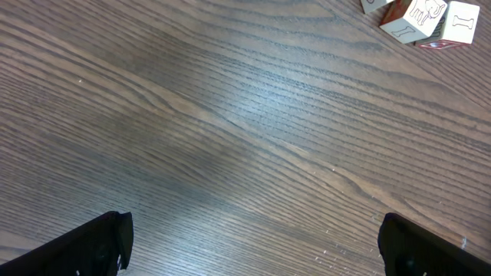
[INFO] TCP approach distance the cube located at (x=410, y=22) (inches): 5.9
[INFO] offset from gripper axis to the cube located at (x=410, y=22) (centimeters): 13.3 right, then 6.9 up
